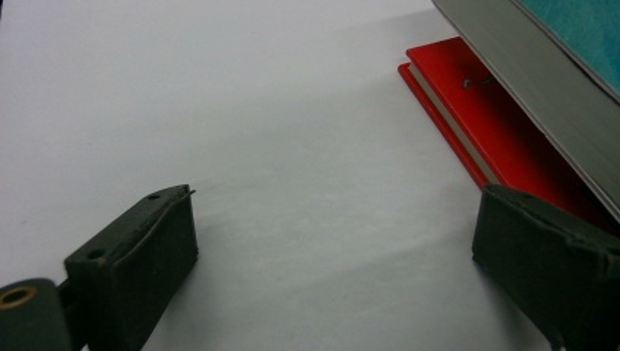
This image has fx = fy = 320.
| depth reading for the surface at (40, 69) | 13.4 centimeters. |
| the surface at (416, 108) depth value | 12.6 centimeters. |
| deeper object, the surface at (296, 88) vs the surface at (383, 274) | The surface at (296, 88). |
